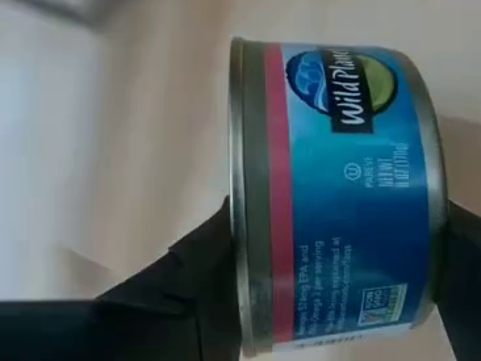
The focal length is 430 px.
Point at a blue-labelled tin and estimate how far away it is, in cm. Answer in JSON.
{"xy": [335, 200], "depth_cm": 8.2}
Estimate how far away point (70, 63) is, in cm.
23.8
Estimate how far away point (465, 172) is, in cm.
16.5
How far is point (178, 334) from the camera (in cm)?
5.2
